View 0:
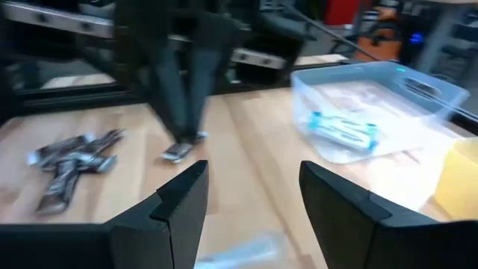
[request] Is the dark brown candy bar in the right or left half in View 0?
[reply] Left
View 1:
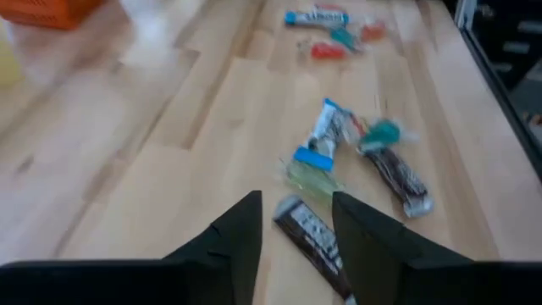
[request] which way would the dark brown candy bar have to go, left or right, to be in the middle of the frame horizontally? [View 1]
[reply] Left
